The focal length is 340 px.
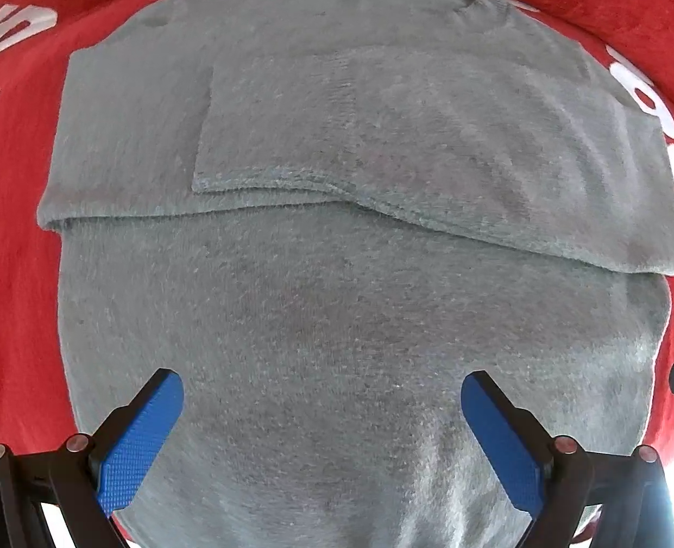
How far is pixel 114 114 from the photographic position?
0.15 meters

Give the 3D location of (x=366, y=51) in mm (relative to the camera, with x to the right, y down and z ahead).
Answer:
(17, -120, 152)

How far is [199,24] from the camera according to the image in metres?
0.16

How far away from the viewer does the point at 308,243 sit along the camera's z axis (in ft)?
0.49

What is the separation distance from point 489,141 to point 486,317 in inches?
3.42

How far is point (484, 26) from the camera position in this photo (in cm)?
17.3

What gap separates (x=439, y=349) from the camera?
14.4 centimetres

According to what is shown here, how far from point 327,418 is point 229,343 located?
0.06 meters

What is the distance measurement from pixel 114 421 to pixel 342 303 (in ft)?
0.34

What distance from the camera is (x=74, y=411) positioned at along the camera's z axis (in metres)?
0.14

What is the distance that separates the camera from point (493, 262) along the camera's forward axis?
14.7 cm

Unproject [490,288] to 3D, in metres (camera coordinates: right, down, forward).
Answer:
(0.072, 0.007, 0.146)

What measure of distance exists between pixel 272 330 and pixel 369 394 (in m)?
0.05

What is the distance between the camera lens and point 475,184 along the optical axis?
0.476 ft

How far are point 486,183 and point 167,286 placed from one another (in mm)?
161

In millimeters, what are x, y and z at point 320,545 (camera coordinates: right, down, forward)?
(-7, 147, 138)

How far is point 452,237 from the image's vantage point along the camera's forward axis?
149 mm

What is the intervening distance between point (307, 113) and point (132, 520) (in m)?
0.25
